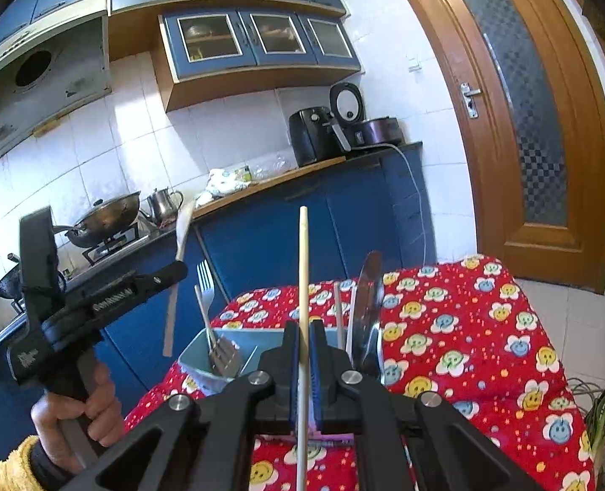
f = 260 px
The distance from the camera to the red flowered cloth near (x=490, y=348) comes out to 9in.
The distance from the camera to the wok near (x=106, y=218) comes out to 25in.
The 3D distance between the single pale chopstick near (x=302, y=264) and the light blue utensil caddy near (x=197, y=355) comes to 7in.
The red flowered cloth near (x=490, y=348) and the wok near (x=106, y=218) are 38in apart.
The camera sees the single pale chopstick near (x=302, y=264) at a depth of 6in.
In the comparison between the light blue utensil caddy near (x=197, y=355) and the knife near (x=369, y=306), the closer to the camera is the knife.
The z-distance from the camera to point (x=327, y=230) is 38in.
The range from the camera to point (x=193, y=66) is 31in.
